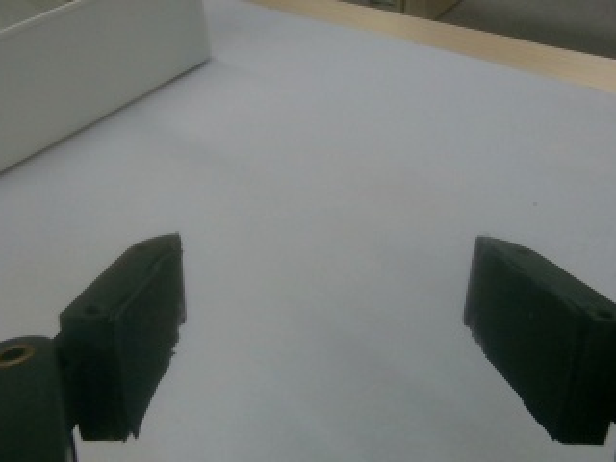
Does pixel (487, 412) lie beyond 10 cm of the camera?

yes

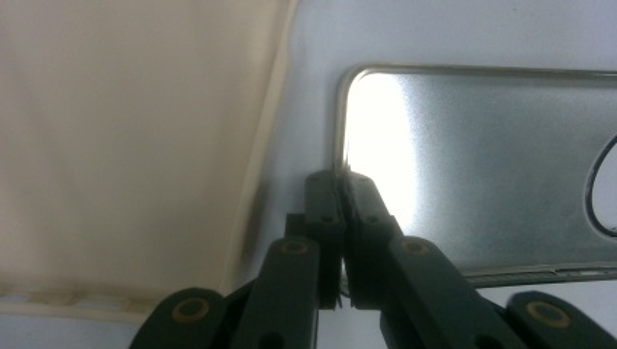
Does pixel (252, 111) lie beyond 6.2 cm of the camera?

yes

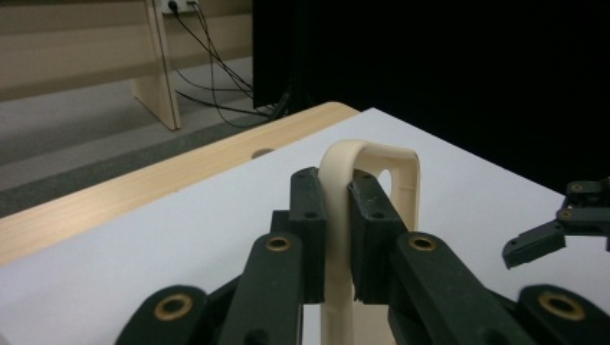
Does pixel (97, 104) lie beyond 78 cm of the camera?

yes

